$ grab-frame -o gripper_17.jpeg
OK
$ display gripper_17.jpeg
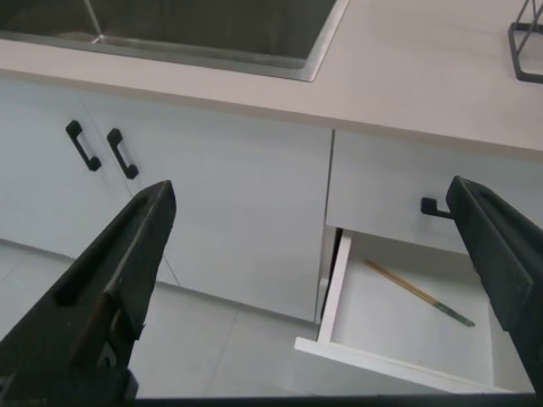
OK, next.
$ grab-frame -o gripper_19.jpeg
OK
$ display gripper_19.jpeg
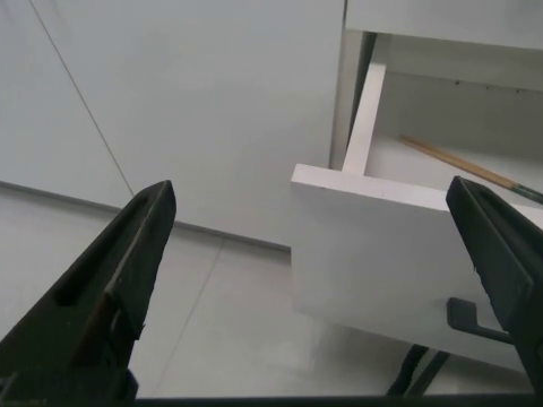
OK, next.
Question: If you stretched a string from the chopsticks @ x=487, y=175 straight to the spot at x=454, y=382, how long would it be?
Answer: Estimated: 31.6 centimetres.

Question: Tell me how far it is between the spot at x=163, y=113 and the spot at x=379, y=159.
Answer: Straight line: 28.7 centimetres.

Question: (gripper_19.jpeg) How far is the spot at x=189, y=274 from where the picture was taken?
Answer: Roughly 68.7 centimetres.

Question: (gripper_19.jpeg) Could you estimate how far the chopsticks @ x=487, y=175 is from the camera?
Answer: Looks like 42.7 centimetres.

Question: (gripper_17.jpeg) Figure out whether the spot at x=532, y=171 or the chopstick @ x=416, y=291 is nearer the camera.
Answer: The spot at x=532, y=171, by the look of it.

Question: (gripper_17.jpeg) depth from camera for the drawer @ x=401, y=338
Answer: About 62.9 centimetres.

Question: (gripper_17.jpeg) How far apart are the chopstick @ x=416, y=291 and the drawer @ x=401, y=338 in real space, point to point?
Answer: It's about 9.7 centimetres.

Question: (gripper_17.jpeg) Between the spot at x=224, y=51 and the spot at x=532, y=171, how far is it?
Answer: About 62.9 centimetres, straight-line.

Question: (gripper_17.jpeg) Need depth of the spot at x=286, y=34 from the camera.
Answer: That's 74.6 centimetres.

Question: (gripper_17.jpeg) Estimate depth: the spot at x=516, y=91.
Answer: Roughly 41.3 centimetres from the viewpoint.

